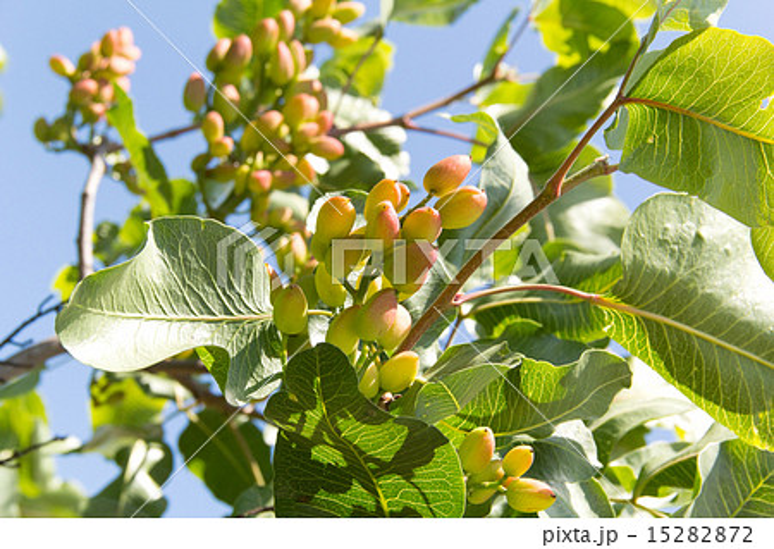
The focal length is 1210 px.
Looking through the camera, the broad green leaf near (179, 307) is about 0.472 meters away.
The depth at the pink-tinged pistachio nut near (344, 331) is 0.465 meters.
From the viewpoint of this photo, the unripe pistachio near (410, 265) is 0.462 meters away.
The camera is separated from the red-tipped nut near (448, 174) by 0.487 meters.
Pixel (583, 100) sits 0.703 meters from the camera.
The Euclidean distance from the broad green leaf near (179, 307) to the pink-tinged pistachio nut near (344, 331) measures 0.066 meters.
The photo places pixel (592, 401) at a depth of 0.486 meters.
